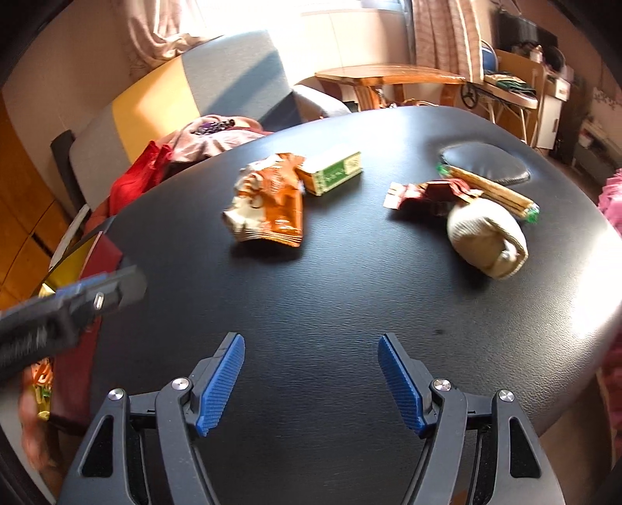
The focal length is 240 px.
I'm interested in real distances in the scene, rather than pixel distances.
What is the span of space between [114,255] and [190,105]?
77.8 cm

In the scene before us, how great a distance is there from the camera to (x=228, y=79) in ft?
2.144

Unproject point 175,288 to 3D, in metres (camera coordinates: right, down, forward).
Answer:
(-0.138, 0.016, 0.217)

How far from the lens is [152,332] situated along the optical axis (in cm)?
19.0

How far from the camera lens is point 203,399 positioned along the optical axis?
0.065 metres

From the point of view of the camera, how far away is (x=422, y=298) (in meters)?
0.155

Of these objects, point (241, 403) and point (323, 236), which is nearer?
point (241, 403)

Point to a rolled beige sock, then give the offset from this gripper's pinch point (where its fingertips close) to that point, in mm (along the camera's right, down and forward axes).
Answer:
[486, 241], offset (119, -58, 1)

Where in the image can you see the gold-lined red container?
(101,253)

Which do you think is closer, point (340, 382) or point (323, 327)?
point (340, 382)

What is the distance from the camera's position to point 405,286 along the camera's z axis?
0.539 feet

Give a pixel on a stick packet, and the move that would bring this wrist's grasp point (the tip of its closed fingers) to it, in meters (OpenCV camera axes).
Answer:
[490,187], offset (0.156, -0.111, 0.026)

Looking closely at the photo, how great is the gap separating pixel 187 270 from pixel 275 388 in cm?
15.9

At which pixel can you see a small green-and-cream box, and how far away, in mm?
(334, 171), 242 mm

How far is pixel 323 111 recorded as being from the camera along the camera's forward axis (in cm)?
49.6

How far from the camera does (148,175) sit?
549mm

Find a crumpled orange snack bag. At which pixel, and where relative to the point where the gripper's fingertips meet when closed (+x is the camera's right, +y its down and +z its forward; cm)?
(268, 206), offset (-4.0, -9.8, 8.6)

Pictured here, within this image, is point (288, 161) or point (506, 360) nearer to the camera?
point (506, 360)

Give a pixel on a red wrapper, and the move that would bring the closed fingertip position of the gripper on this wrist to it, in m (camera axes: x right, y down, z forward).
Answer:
(424,192), offset (0.099, -0.107, 0.056)

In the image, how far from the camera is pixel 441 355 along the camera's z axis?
12.9 cm

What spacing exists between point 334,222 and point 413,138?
22.8 centimetres

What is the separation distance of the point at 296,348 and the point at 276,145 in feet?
1.136

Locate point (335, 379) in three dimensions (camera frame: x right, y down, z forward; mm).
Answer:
(16, 66, 138)
